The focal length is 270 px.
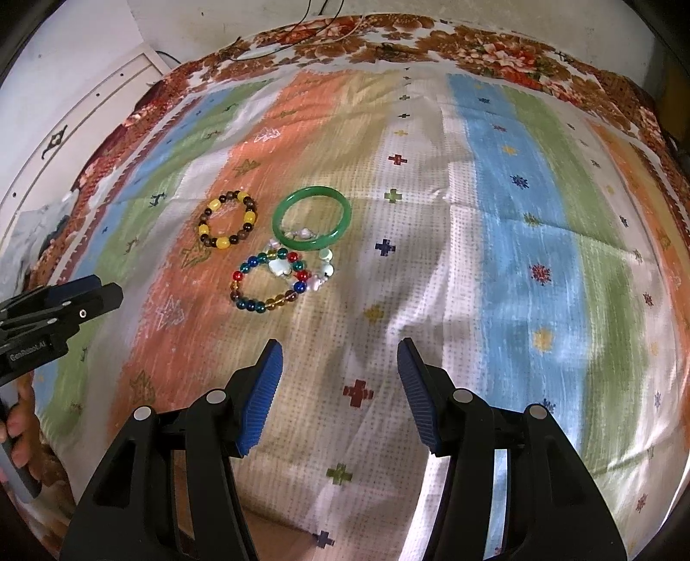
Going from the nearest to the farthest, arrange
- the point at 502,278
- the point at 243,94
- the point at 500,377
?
the point at 500,377 → the point at 502,278 → the point at 243,94

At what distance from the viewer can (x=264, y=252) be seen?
0.228 m

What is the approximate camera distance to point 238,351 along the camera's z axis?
0.192 metres

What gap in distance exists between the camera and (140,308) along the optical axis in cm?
22.3

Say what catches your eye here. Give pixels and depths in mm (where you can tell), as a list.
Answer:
- pale crystal bracelet (324, 268)
- green bangle (311, 218)
- multicolour bead bracelet (270, 281)
- white cabinet (86, 121)
- striped cloth (517, 258): 194 mm
- yellow-and-brown bead bracelet (228, 225)

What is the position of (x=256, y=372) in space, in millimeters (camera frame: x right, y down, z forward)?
(-31, 32, 86)

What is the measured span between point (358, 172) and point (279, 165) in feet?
0.335

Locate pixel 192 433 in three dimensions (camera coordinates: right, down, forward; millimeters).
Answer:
(-41, 40, 55)

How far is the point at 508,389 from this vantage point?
0.151m

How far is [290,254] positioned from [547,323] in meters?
0.222

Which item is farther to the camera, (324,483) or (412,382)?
(324,483)

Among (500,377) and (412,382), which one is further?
(500,377)

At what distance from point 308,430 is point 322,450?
0.057 feet

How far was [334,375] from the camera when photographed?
0.176 meters

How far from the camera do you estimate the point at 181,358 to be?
0.641ft

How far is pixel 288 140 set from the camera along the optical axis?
31.7 centimetres

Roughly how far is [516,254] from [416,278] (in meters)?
0.098

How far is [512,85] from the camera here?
35.9cm
